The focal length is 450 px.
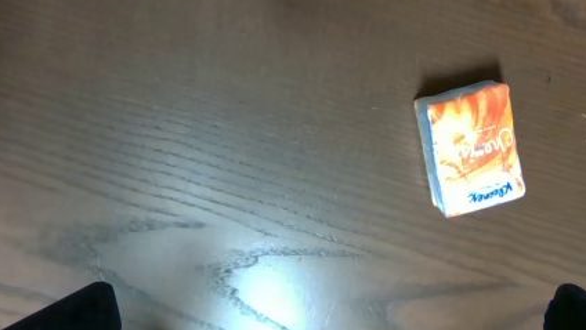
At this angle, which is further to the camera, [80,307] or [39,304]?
[39,304]

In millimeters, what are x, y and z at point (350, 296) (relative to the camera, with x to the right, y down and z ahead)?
(40, 91, 311)

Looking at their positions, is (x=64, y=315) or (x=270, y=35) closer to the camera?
(x=64, y=315)

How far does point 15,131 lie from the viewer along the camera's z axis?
27.4cm

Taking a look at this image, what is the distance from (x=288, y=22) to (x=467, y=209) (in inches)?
6.16

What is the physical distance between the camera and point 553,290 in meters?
0.32

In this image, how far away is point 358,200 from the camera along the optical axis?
0.29m

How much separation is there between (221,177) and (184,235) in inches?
1.79

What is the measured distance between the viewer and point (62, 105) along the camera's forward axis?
0.27 metres

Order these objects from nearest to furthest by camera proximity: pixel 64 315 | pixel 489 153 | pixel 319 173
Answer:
pixel 64 315, pixel 489 153, pixel 319 173

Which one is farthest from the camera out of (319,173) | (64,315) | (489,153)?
(319,173)

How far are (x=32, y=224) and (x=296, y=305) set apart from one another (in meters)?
0.17

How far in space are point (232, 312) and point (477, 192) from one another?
7.04 inches

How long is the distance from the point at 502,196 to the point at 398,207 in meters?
0.07

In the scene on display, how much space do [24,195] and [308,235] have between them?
0.17m

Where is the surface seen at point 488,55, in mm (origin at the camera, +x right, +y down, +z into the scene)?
(123, -69, 271)

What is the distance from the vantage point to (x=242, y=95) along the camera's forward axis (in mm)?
273

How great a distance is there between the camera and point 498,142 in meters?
0.26

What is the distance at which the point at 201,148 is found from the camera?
0.28 m

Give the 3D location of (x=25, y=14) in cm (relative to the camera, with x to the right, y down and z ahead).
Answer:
(-14.8, -8.4, 25.8)

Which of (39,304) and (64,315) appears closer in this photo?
(64,315)

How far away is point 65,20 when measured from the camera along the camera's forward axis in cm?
25.9

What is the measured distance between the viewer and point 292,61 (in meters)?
0.27
